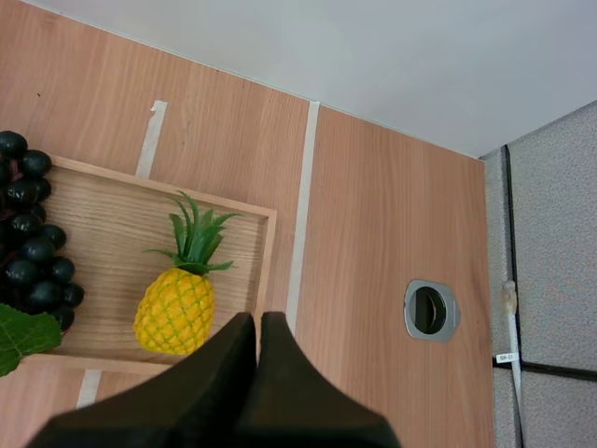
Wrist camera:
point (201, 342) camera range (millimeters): 283
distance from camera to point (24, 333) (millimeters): 244
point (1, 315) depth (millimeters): 230
